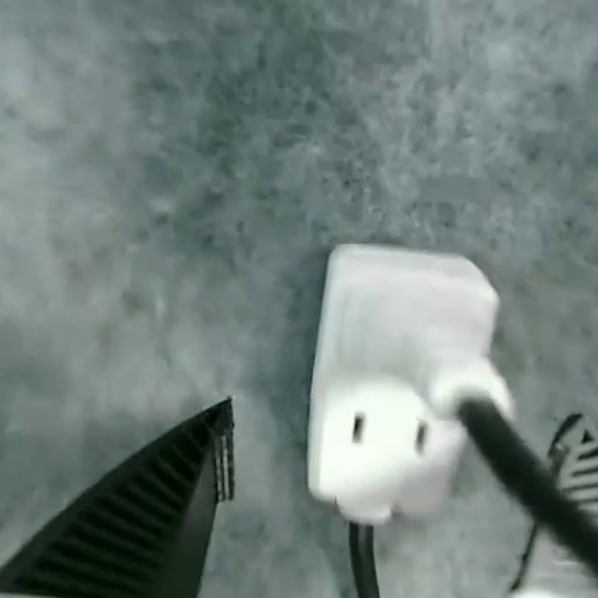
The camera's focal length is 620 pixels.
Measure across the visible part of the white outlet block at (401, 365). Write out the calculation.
Real span ≈ 5.4 cm
Edge pixels: (380, 521), (417, 253)
Span in pixels = √((417 − 380)² + (521 − 253)²) = 271 px
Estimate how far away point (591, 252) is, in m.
0.122
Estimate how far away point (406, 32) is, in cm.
11.2
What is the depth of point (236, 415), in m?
0.142
